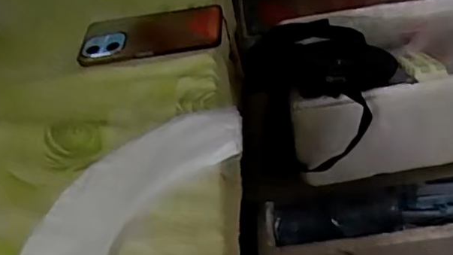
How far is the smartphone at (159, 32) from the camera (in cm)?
61.4
